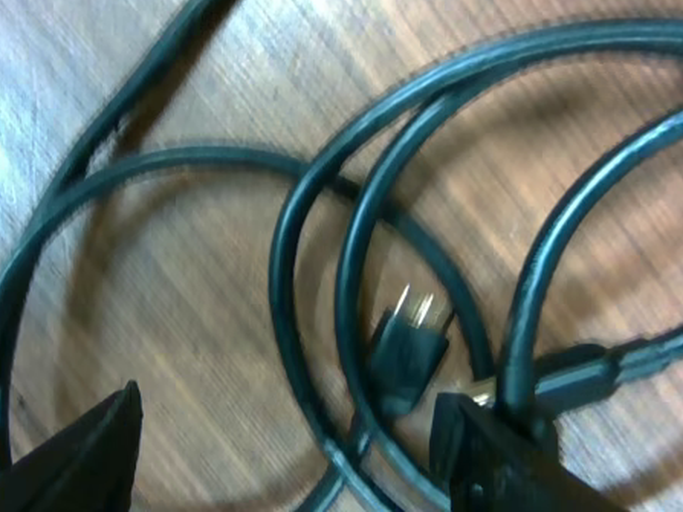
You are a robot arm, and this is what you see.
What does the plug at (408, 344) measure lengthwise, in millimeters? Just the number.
28
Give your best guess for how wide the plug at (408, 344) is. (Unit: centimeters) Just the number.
1.6
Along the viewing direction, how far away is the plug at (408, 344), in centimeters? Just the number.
11.1
